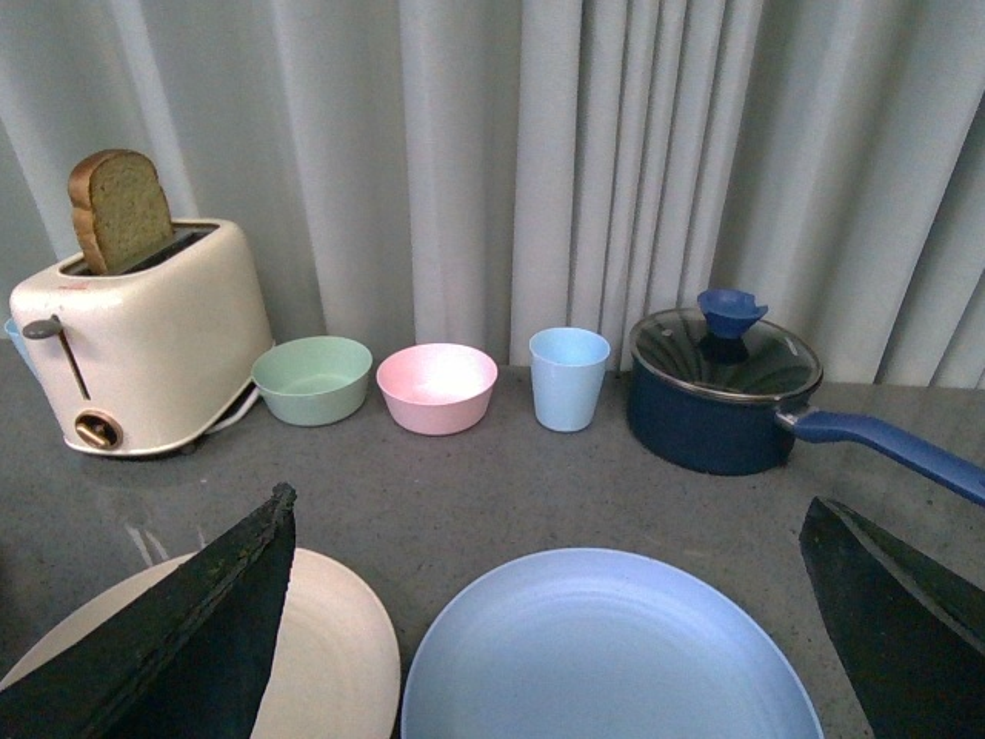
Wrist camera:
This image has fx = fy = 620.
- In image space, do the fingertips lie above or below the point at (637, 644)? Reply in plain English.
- The fingertips appear above the point at (637, 644) in the photo.
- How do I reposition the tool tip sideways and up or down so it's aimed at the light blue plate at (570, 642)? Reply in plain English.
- I'd say 4.0 cm right and 26.9 cm down.
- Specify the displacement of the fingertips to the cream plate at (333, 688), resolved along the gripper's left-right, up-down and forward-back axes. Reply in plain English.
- 10.2 cm left, 26.7 cm down and 14.1 cm forward to reach the cream plate at (333, 688).
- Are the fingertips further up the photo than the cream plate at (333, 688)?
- Yes.
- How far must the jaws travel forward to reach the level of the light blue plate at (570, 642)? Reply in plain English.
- It's 17.4 cm.
